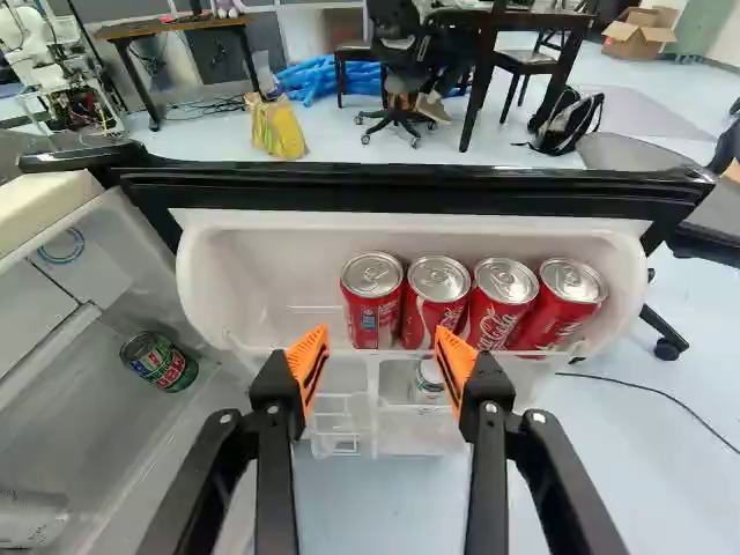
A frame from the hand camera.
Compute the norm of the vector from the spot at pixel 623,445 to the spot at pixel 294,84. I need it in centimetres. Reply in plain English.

From the spot at pixel 623,445 to the spot at pixel 294,84 it is 354.3cm.

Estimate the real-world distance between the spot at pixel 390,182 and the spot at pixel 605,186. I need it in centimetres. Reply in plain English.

The Euclidean distance from the spot at pixel 390,182 to the spot at pixel 605,186 measures 16.4cm.

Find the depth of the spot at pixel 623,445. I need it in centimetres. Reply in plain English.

Measured from the camera, the spot at pixel 623,445 is 81.0cm away.

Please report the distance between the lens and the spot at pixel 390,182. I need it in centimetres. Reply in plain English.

In this image, the depth of the spot at pixel 390,182 is roughly 20.8cm.

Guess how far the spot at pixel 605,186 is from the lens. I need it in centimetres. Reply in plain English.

The camera sees the spot at pixel 605,186 at a depth of 20.9cm.

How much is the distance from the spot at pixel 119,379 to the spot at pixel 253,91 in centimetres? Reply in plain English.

The Euclidean distance from the spot at pixel 119,379 to the spot at pixel 253,91 measures 297.7cm.

